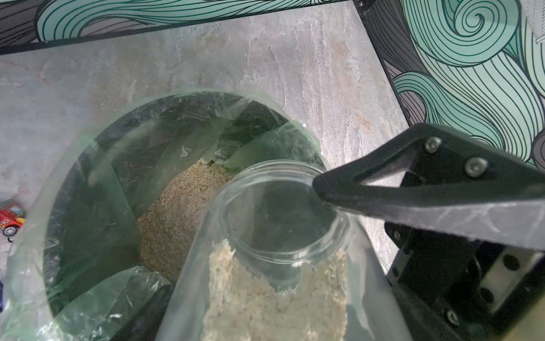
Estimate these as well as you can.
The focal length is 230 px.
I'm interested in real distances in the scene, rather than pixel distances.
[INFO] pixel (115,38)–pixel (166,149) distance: 330 millimetres
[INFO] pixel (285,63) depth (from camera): 504 millimetres
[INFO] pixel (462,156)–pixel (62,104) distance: 479 millimetres
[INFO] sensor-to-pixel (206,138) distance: 205 millimetres
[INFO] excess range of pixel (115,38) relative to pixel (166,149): 201 millimetres
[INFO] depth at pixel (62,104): 352 millimetres
